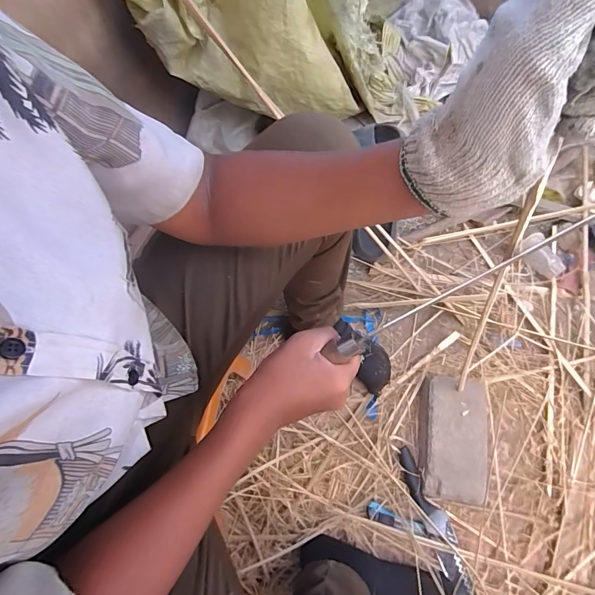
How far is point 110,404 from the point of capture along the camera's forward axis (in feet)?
0.83

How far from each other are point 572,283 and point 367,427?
0.55m

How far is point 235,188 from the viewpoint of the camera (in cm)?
31.4

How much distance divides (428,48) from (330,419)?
0.87m

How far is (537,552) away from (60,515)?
74.4 centimetres

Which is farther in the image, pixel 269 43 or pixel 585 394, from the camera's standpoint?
pixel 585 394

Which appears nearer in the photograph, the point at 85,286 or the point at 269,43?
the point at 85,286

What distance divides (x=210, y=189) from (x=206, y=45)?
0.43m

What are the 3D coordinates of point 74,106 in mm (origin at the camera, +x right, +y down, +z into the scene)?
(-147, -126, 243)

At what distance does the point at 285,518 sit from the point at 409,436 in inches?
10.75

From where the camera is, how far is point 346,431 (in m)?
0.70

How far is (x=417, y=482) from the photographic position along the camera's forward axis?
2.131 ft

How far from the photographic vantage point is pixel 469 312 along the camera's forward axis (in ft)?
2.55

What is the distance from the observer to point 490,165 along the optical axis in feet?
0.66

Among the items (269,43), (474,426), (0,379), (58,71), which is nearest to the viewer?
(0,379)

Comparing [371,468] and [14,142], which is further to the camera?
[371,468]

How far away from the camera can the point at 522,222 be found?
0.971 feet

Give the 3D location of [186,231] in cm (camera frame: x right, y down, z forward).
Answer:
(-10.4, -6.2, 34.5)

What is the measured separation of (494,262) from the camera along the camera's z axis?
0.85 metres

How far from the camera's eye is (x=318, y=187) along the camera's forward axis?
11.10 inches

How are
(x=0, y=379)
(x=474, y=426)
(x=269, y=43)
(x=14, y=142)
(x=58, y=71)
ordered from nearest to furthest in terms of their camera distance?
(x=0, y=379) < (x=14, y=142) < (x=58, y=71) < (x=269, y=43) < (x=474, y=426)

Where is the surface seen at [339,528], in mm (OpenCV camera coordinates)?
(72, 395, 629)

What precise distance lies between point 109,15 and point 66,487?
67.6 cm
